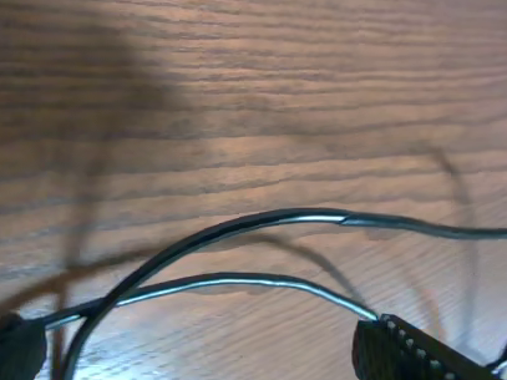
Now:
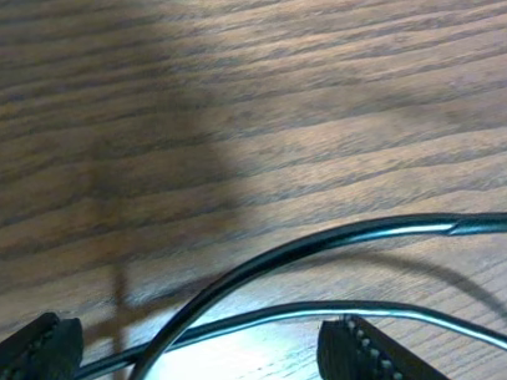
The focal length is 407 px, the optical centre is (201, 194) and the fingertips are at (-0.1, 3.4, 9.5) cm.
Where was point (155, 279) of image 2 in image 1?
[101, 248]
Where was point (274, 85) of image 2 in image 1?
[209, 101]
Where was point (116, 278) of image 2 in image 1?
[67, 245]
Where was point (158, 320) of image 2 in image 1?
[100, 283]
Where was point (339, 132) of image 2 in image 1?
[252, 146]
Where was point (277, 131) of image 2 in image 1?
[207, 138]
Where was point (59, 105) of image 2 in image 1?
[35, 87]
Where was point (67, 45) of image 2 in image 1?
[49, 38]
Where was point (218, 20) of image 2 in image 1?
[172, 43]
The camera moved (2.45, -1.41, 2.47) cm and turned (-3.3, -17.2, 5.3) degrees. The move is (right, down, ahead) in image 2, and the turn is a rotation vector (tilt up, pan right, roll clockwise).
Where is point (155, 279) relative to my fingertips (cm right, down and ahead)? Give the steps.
In image 1: (101, 248)
Lens distortion: small
With the camera's turn undone = (101, 248) rotated by (3.3, 17.2, -5.3) degrees = (229, 226)
Shift in x = 229 - 155 = 74 px
Pixels from centre = 229 - 201 = 28 px
Depth = (focal length × move right - pixels from centre × move ahead) / shift = (407 × 2.45 - 28 × 2.47) / 74 = (997.15 - 69.16) / 74 = 927.99 / 74 = 12.5 cm
Right of the camera = (x - centre x) × depth / focal length = (155 - 201) × 12.5 / 407 = -1.4 cm
Down from the camera = (y - centre y) × depth / focal length = (279 - 194) × 12.5 / 407 = 2.6 cm
From the fingertips = (right, down, depth) - fingertips = (-1.4, 2.6, 12.5) - (-0.1, 3.4, 9.5) = (-1.3, -0.8, 3.0) cm
Is that point where the fingertips would close? no
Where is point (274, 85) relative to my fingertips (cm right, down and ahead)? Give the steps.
In image 1: (209, 101)
Lens distortion: small
With the camera's turn undone = (209, 101) rotated by (3.3, 17.2, -5.3) degrees = (326, 64)
Shift in x = 326 - 274 = 52 px
Pixels from centre = 326 - 201 = 125 px
Depth = (focal length × move right - pixels from centre × move ahead) / shift = (407 × 2.45 - 125 × 2.47) / 52 = (997.15 - 308.75) / 52 = 688.4 / 52 = 13.2 cm
Right of the camera = (x - centre x) × depth / focal length = (274 - 201) × 13.2 / 407 = 2.4 cm
Down from the camera = (y - centre y) × depth / focal length = (85 - 194) × 13.2 / 407 = -3.5 cm
From the fingertips = (right, down, depth) - fingertips = (2.4, -3.5, 13.2) - (-0.1, 3.4, 9.5) = (2.5, -6.9, 3.7) cm
Is that point where the fingertips would close? no
